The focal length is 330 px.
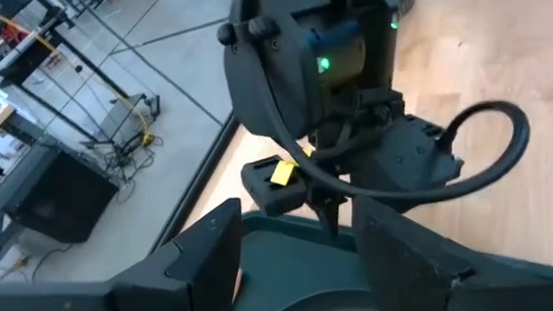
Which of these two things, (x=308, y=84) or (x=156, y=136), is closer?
(x=308, y=84)

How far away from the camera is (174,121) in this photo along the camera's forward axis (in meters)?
2.95

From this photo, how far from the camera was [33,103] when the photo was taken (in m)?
3.34

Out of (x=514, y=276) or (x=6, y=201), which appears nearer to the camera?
(x=514, y=276)

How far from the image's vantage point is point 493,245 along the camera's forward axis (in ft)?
0.99

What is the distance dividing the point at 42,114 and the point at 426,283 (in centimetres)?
421.0

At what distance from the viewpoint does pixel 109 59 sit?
4.30 m

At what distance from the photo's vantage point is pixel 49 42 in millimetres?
2821

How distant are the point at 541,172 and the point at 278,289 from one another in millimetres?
294

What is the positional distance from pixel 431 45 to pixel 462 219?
28.8 cm

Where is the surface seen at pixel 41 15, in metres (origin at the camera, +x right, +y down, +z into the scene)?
(-2.086, -1.236, 2.846)

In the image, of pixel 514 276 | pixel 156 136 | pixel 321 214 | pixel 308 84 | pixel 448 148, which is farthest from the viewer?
pixel 156 136

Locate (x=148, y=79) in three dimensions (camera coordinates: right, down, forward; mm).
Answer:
(-1456, -864, 3693)

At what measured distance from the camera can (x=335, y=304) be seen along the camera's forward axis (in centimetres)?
33.6

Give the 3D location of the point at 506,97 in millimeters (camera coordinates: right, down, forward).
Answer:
(267, -67, 385)

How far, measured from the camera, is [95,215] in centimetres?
261.2

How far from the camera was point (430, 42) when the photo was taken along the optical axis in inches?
19.82

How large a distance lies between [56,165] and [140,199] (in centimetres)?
66.5

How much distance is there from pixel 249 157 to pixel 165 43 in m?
4.28

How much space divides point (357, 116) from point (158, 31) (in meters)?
5.23

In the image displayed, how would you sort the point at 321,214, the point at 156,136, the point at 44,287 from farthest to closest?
the point at 156,136
the point at 321,214
the point at 44,287

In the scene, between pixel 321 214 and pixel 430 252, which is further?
pixel 321 214

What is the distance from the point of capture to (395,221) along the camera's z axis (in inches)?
3.27
